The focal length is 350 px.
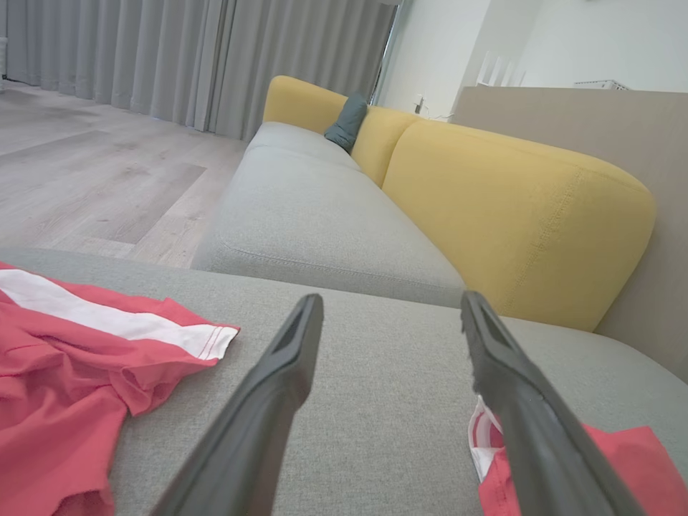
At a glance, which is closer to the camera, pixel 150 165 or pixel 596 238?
pixel 596 238

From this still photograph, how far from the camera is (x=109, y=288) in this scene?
376mm

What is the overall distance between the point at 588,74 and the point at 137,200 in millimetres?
1929

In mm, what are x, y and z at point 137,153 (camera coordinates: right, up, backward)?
(-1205, 613, -2217)

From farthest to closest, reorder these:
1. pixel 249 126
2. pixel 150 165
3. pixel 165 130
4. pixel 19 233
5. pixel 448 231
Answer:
pixel 249 126 > pixel 165 130 > pixel 150 165 > pixel 19 233 > pixel 448 231

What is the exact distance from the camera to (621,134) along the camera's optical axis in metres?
0.847

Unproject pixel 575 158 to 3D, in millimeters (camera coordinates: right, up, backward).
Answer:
(487, 213, -684)

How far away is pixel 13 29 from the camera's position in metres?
3.060

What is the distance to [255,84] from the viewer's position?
347.7cm

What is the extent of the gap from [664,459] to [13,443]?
0.451m

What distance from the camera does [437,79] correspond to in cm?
209.3

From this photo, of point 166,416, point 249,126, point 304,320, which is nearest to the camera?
point 304,320

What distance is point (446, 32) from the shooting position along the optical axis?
2102 millimetres

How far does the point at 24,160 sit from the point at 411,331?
1977 millimetres

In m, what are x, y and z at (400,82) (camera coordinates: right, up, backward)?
(0.457, 1.403, -2.803)

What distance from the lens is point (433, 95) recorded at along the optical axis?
211.2 centimetres

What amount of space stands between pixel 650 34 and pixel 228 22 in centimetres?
326.5

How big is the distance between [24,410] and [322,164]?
4.438 ft

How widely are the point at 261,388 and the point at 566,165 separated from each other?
0.782m

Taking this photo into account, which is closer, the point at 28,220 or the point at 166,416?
the point at 166,416

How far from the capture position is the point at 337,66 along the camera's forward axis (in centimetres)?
349.4

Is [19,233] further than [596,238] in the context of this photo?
Yes

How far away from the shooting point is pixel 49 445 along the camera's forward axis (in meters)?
0.202
